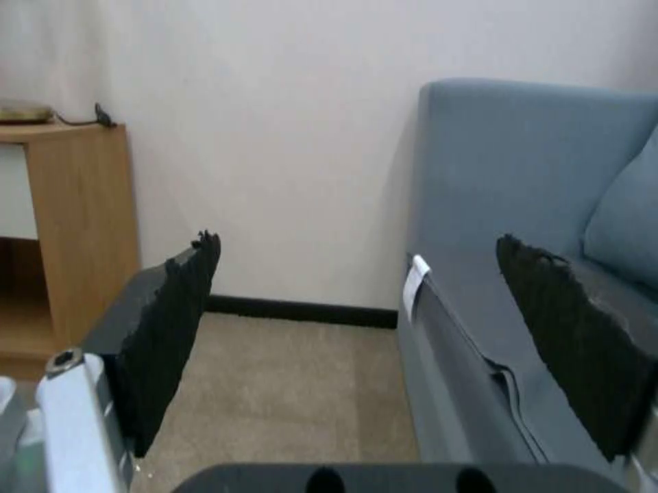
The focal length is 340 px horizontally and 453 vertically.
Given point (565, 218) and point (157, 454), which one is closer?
point (157, 454)

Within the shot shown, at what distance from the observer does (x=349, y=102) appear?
920 mm

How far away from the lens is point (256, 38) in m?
0.886

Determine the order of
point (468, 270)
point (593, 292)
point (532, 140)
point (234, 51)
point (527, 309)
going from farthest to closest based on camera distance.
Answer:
1. point (234, 51)
2. point (532, 140)
3. point (468, 270)
4. point (527, 309)
5. point (593, 292)

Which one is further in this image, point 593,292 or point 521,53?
point 521,53

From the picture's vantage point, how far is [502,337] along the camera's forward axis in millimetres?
423

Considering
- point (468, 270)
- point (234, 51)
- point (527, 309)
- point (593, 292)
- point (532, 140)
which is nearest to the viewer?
point (593, 292)

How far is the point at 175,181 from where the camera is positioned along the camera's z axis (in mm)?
989

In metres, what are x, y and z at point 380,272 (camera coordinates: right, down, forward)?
(0.160, 0.059, 1.040)

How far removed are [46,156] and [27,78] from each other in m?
0.409

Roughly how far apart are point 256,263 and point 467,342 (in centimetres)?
72.4

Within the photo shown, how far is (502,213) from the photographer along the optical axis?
79.8 centimetres

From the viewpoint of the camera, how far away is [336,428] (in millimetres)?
738

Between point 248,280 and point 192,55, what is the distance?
505 mm

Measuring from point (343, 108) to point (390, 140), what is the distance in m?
0.149

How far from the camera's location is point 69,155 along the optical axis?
0.753 metres

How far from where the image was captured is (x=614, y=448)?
0.076 meters

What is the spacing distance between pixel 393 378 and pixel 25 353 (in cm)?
87.4

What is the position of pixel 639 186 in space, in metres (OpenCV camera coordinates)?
(0.606, -0.089, 0.651)

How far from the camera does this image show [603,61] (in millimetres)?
865

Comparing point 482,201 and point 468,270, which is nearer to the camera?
point 468,270

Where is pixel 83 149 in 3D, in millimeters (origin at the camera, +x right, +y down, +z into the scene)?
(-583, -175, 794)

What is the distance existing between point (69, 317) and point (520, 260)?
0.942 m
